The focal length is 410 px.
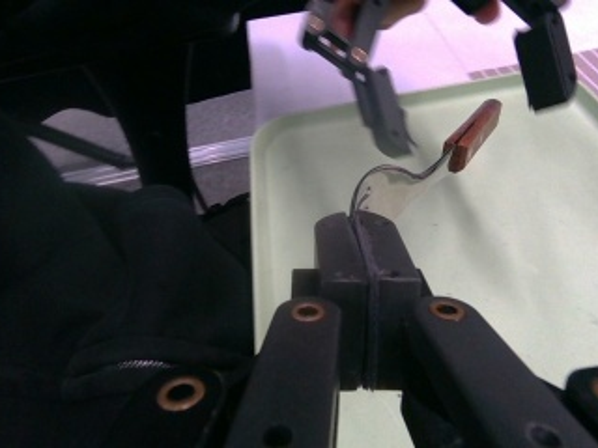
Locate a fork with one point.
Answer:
[387, 191]

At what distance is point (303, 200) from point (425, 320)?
0.226 metres

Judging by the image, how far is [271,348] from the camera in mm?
65

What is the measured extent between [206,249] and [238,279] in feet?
0.097

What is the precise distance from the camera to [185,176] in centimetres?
53.6

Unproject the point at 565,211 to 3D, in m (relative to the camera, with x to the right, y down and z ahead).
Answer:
(0.168, -0.008, 0.249)

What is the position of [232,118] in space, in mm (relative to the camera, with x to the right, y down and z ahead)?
(-260, -418, 1619)

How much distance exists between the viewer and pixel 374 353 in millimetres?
81

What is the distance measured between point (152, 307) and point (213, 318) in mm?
37

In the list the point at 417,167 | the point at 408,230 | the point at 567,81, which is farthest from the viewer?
the point at 417,167

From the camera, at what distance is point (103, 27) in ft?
1.122

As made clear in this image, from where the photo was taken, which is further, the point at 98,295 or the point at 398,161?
the point at 398,161

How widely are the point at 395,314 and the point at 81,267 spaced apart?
8.18 inches

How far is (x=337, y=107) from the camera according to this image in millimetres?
340

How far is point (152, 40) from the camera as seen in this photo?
0.356 metres

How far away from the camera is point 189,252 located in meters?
0.263

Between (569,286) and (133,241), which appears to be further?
(133,241)

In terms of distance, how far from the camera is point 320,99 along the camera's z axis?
37.1cm
